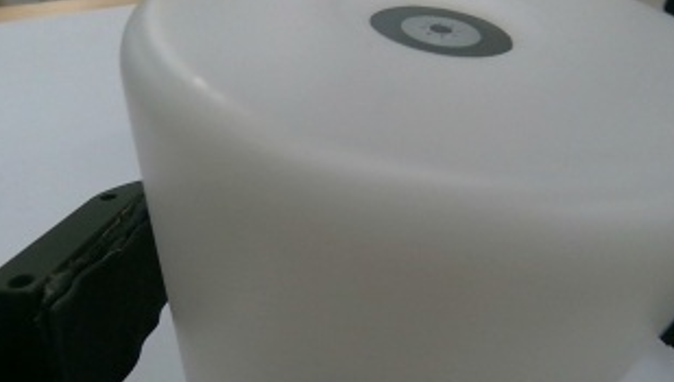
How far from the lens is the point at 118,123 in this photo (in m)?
0.252

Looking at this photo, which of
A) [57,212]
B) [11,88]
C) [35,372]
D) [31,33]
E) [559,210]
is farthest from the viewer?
[31,33]

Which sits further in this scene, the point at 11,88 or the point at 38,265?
the point at 11,88

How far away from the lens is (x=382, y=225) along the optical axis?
0.045 metres

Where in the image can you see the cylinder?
(450,215)

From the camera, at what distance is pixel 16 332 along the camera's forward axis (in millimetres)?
62

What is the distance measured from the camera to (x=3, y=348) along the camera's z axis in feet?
0.208

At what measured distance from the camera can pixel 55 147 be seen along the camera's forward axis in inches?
9.16

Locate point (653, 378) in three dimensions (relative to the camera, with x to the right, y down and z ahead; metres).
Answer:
(0.109, 0.065, 0.160)

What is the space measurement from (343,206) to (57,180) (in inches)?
8.39

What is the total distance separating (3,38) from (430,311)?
377 mm

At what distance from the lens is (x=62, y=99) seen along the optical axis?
0.267 m

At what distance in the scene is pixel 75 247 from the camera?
2.76 inches

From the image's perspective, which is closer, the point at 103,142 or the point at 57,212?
the point at 57,212

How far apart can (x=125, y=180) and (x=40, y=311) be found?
0.553 ft

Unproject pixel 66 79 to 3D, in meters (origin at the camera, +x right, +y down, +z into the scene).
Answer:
(-0.161, -0.066, 0.282)

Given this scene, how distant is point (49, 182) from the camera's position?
21.4cm
